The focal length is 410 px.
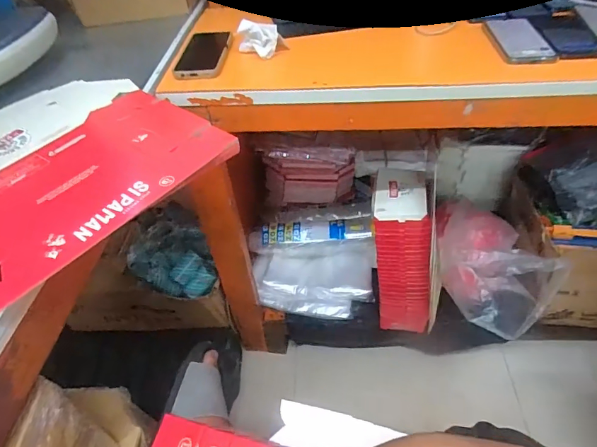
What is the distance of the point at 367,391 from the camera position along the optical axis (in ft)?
3.67

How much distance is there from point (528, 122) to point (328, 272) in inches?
26.91

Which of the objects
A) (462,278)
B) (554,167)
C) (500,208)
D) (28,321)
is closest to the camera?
(28,321)

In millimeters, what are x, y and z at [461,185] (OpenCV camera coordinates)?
(523, -121, 1303)

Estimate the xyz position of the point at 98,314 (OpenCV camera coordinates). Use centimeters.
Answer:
(-55.3, 25.1, 112.3)

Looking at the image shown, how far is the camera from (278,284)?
3.746 ft

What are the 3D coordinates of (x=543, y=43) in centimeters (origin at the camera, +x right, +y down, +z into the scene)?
(40.1, -29.5, 66.4)

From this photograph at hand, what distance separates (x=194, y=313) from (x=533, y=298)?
2.682 ft

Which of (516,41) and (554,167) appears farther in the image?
(554,167)

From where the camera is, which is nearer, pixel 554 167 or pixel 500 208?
pixel 554 167

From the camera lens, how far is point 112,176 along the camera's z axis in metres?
0.47

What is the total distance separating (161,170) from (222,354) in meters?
0.72

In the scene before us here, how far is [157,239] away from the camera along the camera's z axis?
1.00 meters

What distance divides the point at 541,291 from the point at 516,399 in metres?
0.31

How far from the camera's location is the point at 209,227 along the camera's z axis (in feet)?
2.70

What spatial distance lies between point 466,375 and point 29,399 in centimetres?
99.8

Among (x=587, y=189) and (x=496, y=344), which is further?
(x=496, y=344)

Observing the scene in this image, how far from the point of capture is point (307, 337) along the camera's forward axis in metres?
1.13

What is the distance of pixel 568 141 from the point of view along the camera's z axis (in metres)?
1.05

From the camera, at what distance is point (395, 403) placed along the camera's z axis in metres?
1.09

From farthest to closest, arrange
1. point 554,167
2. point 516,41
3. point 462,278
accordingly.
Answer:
point 554,167 > point 462,278 > point 516,41

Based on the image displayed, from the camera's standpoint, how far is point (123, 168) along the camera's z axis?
478 mm

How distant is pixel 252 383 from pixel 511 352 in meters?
0.73
